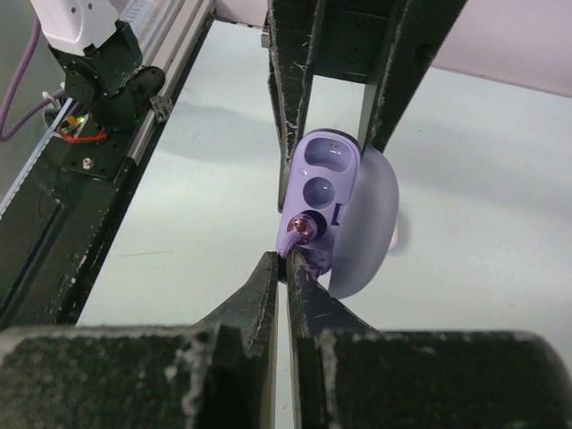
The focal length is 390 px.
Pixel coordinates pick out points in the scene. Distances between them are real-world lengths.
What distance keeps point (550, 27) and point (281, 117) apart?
0.66 meters

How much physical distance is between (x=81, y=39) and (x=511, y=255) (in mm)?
563

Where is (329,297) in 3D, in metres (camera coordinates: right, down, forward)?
(0.011, 0.021, 0.098)

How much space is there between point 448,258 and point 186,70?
47.9 cm

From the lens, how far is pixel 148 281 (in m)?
0.45

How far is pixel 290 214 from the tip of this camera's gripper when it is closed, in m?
0.02

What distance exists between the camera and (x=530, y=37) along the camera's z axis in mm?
625

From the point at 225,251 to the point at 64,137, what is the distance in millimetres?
268

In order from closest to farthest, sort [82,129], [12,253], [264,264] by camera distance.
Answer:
[264,264] → [12,253] → [82,129]

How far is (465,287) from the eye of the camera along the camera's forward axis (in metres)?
0.47

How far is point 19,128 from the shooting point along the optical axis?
19.39 inches

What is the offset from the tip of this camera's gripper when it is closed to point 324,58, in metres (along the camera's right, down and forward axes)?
(0.020, -0.092, 0.034)

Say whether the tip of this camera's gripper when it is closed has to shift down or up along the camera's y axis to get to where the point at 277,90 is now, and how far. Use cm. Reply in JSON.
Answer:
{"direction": "up", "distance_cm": 7.4}

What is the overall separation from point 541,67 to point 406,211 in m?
0.41

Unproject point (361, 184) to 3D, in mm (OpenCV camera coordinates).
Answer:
(29, -11, 146)

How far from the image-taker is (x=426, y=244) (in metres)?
0.49

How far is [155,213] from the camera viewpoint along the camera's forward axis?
48.5 cm

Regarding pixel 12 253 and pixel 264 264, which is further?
pixel 12 253

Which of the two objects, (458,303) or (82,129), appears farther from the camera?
(82,129)

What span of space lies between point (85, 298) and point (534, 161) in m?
0.64

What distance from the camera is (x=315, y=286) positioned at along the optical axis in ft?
0.35

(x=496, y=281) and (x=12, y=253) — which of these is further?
(x=496, y=281)

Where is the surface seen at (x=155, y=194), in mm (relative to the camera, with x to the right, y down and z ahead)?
(-169, -26, 496)

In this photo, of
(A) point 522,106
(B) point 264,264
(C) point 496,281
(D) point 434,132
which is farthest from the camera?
(A) point 522,106

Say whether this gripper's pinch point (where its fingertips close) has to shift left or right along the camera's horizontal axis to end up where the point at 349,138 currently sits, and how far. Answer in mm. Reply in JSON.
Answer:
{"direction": "right", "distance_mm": 26}

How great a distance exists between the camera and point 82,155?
0.50 m

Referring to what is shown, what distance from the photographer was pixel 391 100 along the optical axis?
0.494 ft
